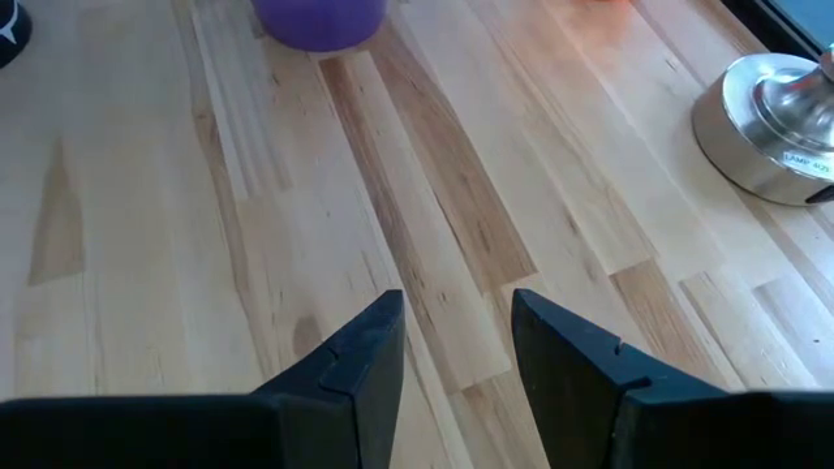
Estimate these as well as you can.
[request] Give me the range from the camera to the purple cup. [centimeters]
[reply] 33.2 cm.
[request] Left or right of the gripper: the purple cup?
[reply] Left.
[request] Quick one: in the hand's frame, is the purple cup up or down from the tool line, and how far, in centimeters?
[reply] 9.4 cm up.
